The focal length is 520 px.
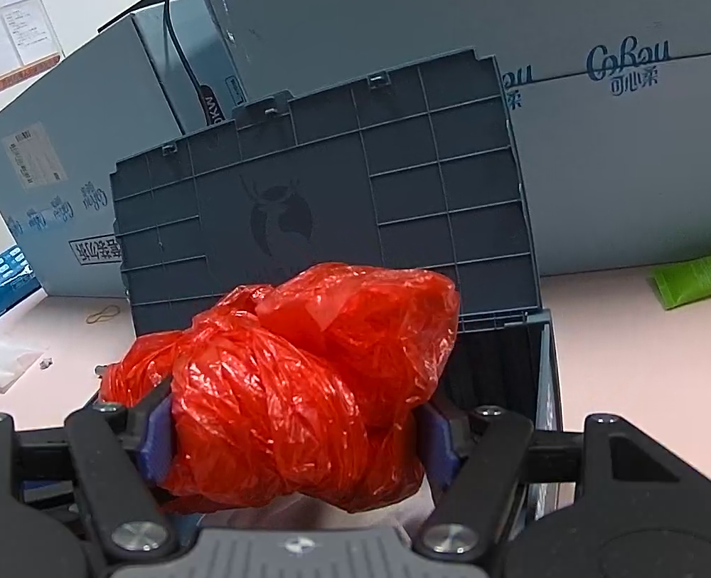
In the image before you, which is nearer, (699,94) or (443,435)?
(443,435)

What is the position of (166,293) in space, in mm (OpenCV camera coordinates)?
(-95, 3, 255)

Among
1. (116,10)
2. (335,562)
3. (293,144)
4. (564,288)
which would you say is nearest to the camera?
(335,562)

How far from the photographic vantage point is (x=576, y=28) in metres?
0.255

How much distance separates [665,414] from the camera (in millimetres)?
226

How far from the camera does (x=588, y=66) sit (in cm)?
26.5

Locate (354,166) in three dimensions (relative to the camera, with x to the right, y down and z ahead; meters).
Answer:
(0.000, -0.048, 0.205)

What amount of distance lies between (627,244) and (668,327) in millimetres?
68

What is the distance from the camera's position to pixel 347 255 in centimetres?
21.2

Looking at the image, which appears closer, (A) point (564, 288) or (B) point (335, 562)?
(B) point (335, 562)

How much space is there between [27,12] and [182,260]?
2.488 metres

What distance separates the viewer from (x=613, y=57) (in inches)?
10.08

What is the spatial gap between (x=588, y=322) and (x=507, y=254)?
15.3cm

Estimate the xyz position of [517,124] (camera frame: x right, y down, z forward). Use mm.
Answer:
(101, -97, 300)

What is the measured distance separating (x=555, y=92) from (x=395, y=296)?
9.12 inches

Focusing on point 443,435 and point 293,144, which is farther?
point 293,144

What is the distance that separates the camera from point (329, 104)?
0.205 m

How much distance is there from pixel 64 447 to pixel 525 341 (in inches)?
6.12

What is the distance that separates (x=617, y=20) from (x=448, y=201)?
0.562 ft

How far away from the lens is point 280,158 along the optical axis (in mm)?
217

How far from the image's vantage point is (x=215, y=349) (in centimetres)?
11.5

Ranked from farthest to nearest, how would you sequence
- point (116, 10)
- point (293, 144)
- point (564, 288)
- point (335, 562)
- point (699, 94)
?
1. point (116, 10)
2. point (564, 288)
3. point (699, 94)
4. point (293, 144)
5. point (335, 562)

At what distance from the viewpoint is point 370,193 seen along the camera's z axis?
203 mm
